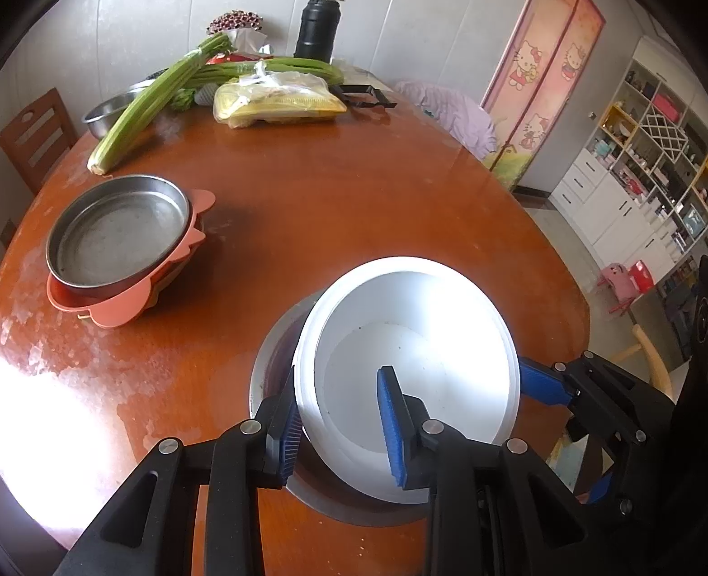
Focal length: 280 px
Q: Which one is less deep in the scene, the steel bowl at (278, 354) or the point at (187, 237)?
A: steel bowl at (278, 354)
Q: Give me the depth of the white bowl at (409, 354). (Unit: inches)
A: 6.2
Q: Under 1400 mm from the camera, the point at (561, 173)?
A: no
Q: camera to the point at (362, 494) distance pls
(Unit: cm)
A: 10.9
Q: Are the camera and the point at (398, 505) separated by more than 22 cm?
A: no
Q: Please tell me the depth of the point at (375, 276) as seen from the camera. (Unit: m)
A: 0.123
